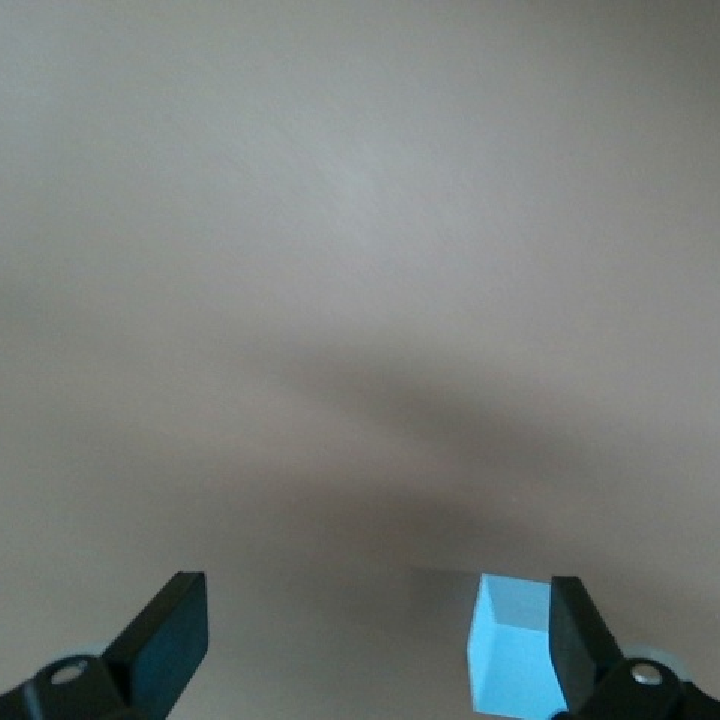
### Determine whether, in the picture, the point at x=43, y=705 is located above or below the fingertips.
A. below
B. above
A. below

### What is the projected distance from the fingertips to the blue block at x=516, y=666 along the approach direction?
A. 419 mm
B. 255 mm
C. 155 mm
C. 155 mm

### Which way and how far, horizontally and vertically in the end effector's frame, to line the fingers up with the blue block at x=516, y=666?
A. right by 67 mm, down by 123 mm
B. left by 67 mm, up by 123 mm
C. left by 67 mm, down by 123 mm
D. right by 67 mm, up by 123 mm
A. right by 67 mm, down by 123 mm

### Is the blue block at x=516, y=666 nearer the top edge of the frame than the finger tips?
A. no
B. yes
A. no

